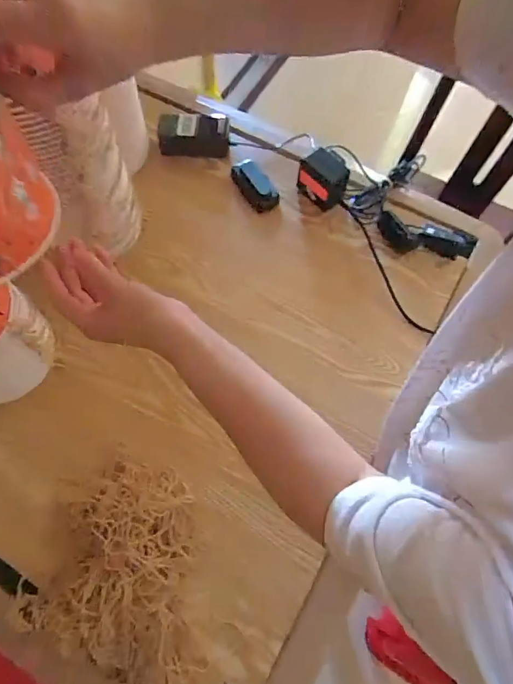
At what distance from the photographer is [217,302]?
0.686 m

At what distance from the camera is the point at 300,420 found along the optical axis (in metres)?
0.373

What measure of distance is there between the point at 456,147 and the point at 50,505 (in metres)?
1.325

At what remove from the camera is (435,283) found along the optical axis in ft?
2.409

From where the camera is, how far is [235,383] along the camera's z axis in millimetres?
359

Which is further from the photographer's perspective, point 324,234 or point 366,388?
point 324,234

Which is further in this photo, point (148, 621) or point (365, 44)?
point (148, 621)

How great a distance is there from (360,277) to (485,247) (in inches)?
9.31

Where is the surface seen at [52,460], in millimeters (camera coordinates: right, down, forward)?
(-297, 172, 586)

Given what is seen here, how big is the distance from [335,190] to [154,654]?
28.56 inches

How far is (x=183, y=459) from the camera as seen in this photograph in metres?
0.586

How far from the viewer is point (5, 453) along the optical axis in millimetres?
580

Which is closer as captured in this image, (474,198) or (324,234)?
(324,234)

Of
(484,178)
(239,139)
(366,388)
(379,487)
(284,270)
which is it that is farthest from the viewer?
(484,178)

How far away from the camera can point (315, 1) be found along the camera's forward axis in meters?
0.326

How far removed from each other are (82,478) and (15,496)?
0.093m

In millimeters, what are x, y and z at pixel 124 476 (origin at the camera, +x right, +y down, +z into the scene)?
(-176, 177, 538)

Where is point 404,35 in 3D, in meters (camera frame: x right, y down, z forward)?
(0.115, -0.242, 0.347)

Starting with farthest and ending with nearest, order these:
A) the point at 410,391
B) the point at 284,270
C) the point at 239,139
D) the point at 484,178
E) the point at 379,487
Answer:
the point at 484,178 > the point at 239,139 > the point at 284,270 > the point at 410,391 > the point at 379,487

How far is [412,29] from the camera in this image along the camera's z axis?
0.344m

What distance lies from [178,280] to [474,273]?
0.517m

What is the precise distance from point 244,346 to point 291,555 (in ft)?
0.995

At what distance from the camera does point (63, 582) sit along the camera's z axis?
0.500m
